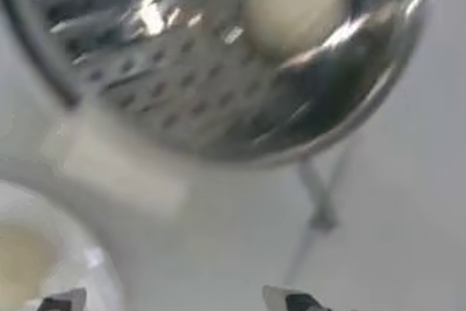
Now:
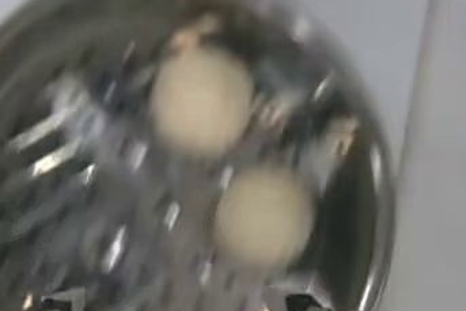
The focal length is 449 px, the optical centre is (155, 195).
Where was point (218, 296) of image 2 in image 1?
[233, 72]
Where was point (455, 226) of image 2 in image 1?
[421, 117]
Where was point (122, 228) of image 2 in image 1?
out of view
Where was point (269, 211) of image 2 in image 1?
out of view
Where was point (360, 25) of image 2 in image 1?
out of view
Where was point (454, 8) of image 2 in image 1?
out of view
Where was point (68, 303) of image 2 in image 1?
on the gripper
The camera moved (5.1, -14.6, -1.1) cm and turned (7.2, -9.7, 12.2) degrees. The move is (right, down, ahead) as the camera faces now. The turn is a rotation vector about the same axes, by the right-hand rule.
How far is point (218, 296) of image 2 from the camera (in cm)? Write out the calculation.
Same point in image 1: (233, 72)
Lens distortion: small
Without the rotation = (233, 72) rotated by (-7.2, 9.7, -12.2) degrees = (288, 105)
Disparity in y = 105 - 296 = -191 px
Pixels from centre = 105 - 195 = -90 px
Depth = (focal length × move down - pixels from centre × move ahead) / disparity = (449 × (-14.6) - (-90) × (-1.1)) / (-191) = (-6555.4 - 99) / (-191) = -6654.4 / (-191) = 34.8 cm
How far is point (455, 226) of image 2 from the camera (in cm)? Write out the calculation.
Same point in image 1: (421, 117)
Lens distortion: small
Without the rotation = (421, 117) rotated by (-7.2, 9.7, -12.2) degrees = (508, 100)
Disparity in y = 100 - 226 = -126 px
Pixels from centre = 100 - 195 = -95 px
Depth = (focal length × move down - pixels from centre × move ahead) / disparity = (449 × (-14.6) - (-95) × (-1.1)) / (-126) = (-6555.4 - 104.5) / (-126) = -6659.9 / (-126) = 52.9 cm
